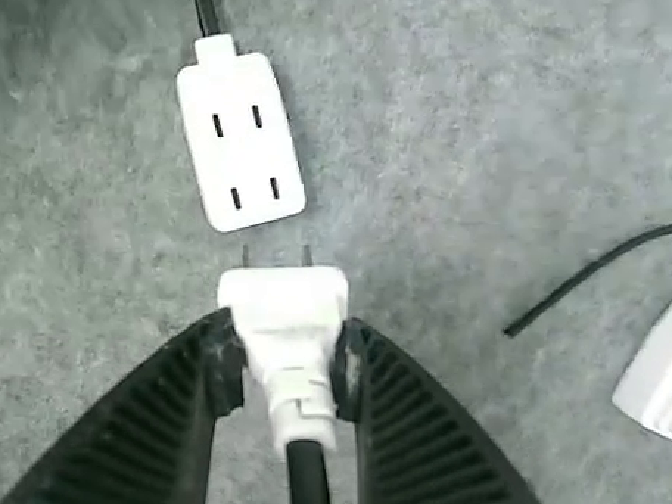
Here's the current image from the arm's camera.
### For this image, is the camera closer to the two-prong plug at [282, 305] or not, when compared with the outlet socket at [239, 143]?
Yes.

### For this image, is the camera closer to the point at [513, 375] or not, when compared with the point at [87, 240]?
No.

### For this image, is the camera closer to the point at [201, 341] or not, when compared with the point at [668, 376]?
Yes.

